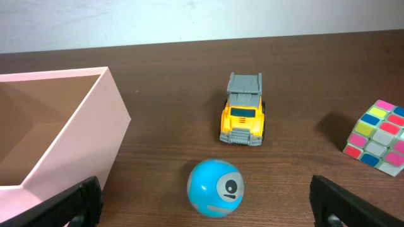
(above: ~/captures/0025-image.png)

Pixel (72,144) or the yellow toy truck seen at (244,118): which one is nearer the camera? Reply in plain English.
Pixel (72,144), I think.
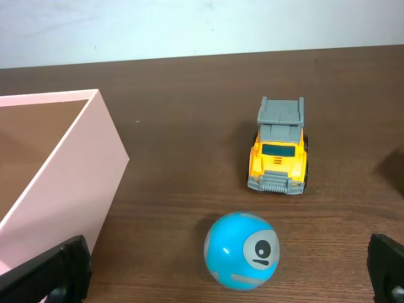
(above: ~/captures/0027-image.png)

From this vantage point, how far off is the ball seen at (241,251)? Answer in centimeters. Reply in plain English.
19.6 centimetres.
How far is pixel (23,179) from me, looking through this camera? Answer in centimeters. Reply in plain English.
Roughly 36.6 centimetres.
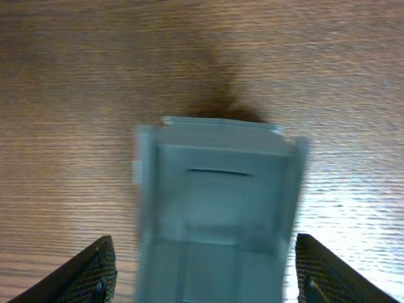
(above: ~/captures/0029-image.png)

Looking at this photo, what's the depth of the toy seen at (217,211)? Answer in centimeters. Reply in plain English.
Close to 8.5 centimetres.
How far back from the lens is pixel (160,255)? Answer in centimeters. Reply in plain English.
Approximately 8.6 centimetres.
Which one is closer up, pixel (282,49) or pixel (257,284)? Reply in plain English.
Pixel (257,284) is nearer.
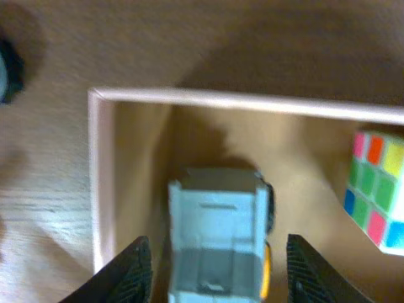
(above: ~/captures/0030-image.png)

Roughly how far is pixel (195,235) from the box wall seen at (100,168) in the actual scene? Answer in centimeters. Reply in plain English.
Approximately 6.3 centimetres.
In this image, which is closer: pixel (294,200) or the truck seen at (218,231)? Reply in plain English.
It looks like the truck seen at (218,231) is nearer.
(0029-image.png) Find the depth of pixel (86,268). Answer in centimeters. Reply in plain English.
Close to 7.2 centimetres.
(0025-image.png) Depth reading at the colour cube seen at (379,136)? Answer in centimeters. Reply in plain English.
I'd estimate 22.7 centimetres.
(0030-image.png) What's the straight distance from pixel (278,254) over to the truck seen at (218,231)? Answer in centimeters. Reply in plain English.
Looks like 9.4 centimetres.
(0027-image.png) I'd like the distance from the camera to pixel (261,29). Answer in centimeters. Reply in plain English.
54.9 centimetres, roughly.
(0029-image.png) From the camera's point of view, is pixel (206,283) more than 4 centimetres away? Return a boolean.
True
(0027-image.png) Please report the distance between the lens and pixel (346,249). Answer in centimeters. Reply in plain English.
About 23.4 centimetres.
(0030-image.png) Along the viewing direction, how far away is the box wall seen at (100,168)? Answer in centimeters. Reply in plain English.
It's roughly 10.0 centimetres from the lens.
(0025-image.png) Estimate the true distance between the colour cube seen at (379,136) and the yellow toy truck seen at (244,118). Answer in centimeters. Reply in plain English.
Somewhere around 15.0 centimetres.
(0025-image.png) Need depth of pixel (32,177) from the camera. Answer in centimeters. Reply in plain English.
It's 16.1 centimetres away.
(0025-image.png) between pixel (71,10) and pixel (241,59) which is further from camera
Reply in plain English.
Pixel (71,10) sits farther back.
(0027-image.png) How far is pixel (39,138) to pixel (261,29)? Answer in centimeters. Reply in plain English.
It's about 44.5 centimetres.
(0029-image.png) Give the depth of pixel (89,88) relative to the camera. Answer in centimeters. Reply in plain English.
13.7 centimetres.
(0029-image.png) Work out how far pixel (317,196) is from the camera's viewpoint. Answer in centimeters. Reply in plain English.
Pixel (317,196) sits about 14.6 centimetres away.
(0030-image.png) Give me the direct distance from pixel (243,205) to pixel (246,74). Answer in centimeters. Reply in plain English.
~9.2 centimetres
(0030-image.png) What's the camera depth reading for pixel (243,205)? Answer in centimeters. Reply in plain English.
Close to 13.3 centimetres.
